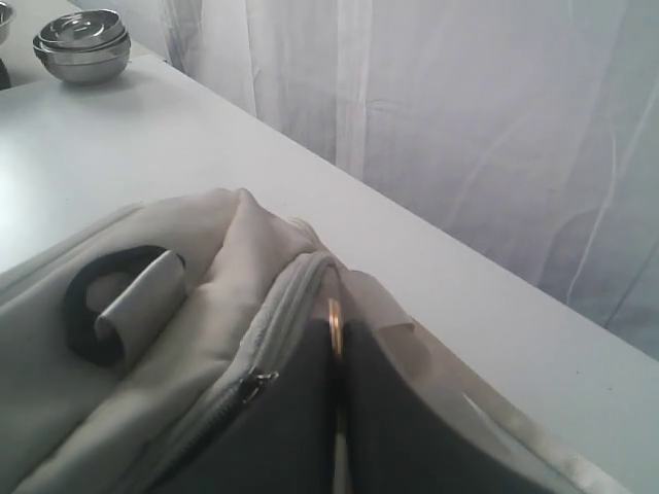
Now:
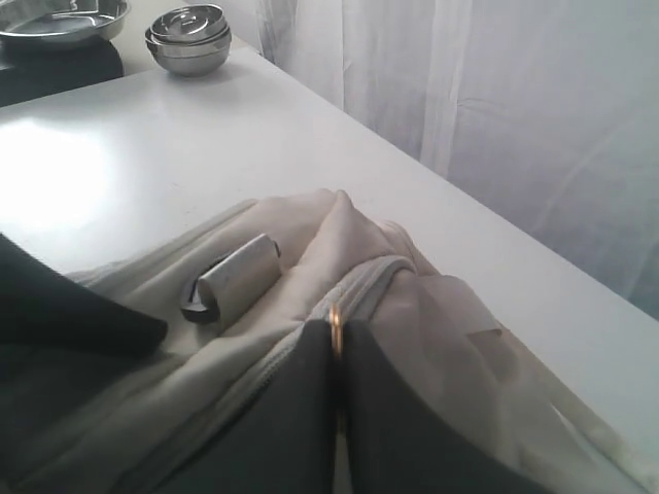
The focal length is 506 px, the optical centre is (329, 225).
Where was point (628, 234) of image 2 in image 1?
[532, 223]
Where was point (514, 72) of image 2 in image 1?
[417, 72]
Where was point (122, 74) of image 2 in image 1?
[8, 85]
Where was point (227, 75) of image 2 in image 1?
[127, 83]
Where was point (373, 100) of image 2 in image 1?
[285, 105]
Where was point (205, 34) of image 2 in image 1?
[100, 40]
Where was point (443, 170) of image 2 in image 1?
[358, 172]
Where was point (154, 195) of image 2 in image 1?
[47, 212]
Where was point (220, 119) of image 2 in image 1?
[122, 129]
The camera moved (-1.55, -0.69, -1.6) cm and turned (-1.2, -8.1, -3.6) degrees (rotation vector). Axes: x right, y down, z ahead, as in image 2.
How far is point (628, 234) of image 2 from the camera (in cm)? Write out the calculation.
Same point in image 1: (532, 223)
Lens distortion: small
Corrected for the turn = (532, 223) rotated by (1.2, 8.1, 3.6) degrees = (621, 228)
Parallax in x = 621 - 628 = -7 px, too small to triangulate
Estimated depth ~ 55.3 cm
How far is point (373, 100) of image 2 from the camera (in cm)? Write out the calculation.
Same point in image 1: (285, 105)
Lens distortion: small
Corrected for the turn = (285, 105) rotated by (1.2, 8.1, 3.6) degrees = (365, 94)
Parallax in x = 365 - 373 = -8 px, too small to triangulate
Estimated depth ~ 87.3 cm
